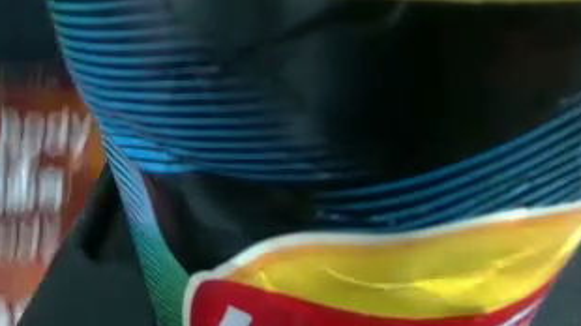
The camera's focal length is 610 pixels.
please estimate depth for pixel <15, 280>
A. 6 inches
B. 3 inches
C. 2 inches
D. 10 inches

D

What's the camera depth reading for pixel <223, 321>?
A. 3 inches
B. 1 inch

A

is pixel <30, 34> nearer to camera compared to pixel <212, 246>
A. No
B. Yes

A

